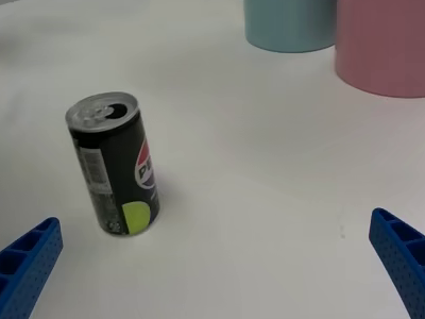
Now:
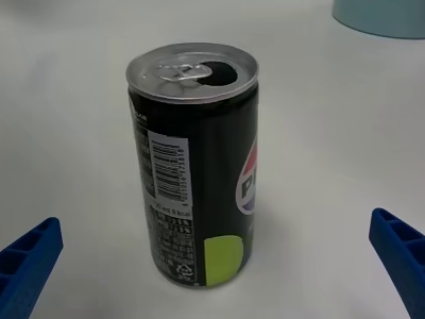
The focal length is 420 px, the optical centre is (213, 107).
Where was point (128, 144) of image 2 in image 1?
hidden
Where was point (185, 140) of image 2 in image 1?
[99, 150]
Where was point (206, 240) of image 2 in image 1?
[123, 205]
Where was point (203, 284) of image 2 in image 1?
[127, 233]
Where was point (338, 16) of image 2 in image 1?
[247, 37]
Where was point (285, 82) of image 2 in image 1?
[198, 98]
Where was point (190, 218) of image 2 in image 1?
[111, 193]
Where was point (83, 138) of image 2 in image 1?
[51, 154]
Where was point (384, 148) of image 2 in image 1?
[256, 139]
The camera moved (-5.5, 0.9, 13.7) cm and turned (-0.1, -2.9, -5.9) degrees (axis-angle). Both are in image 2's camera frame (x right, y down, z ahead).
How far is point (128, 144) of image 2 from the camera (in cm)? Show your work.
In image 1: hidden, so can't triangulate
Estimated depth ≈ 29.7 cm
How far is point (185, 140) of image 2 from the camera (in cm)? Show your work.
In image 1: (99, 150)
Lens distortion: small
With the camera's turn undone = (99, 150) rotated by (0.1, 2.9, 5.9) degrees = (118, 138)
Disparity in x = 118 - 185 = -67 px
Pixels from centre = 118 - 213 = -95 px
Depth = (focal length × move right - pixels from centre × move ahead) / disparity = (420 × (-5.5) - (-95) × 13.7) / (-67) = (-2310 - (-1301.5)) / (-67) = -1008.5 / (-67) = 15.1 cm
